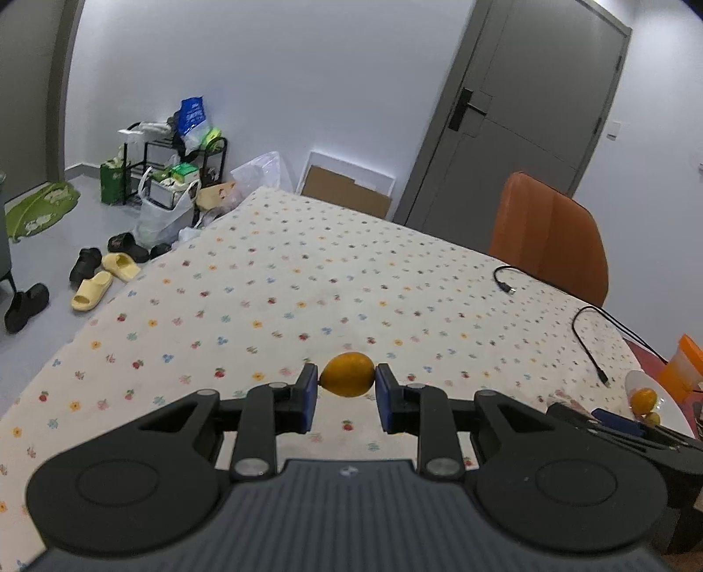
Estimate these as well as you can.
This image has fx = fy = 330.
* **the spot at 448,25 distance from viewpoint:** 1.12 metres
* **distance from camera to the spot at 495,161:** 1.45 metres
* **depth at the spot at 122,105:** 1.48 metres
* **excess range of the spot at 410,297 relative to the spot at 125,354:** 0.16 metres
